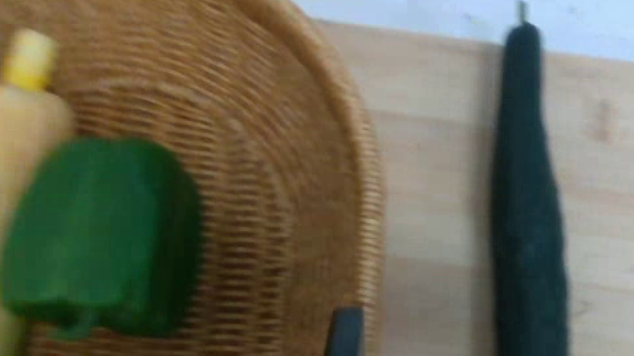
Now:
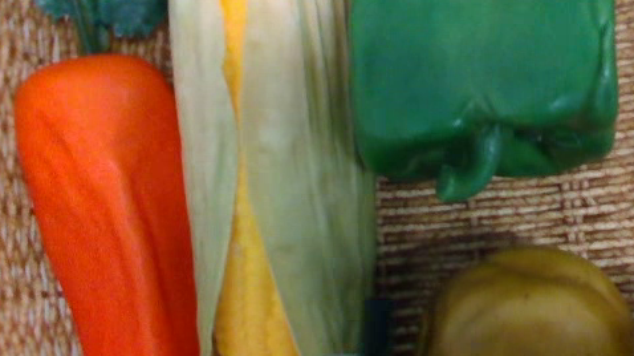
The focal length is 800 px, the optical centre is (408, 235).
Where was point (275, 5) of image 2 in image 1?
out of view
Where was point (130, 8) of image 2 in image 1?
out of view
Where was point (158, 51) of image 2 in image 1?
out of view
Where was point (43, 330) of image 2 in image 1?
out of view
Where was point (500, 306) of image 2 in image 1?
out of view
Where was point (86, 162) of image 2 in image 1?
out of view
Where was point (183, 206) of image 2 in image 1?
out of view
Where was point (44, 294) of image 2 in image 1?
out of view
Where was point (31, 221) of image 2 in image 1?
out of view
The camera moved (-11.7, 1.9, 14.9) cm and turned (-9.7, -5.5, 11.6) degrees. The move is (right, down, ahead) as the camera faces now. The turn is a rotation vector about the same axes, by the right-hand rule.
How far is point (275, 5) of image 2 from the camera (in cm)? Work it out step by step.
Match in image 1: out of view, so can't triangulate
Estimated depth ≈ 19.6 cm
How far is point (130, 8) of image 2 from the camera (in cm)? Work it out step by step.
Match in image 1: out of view, so can't triangulate
Estimated depth ≈ 22.3 cm
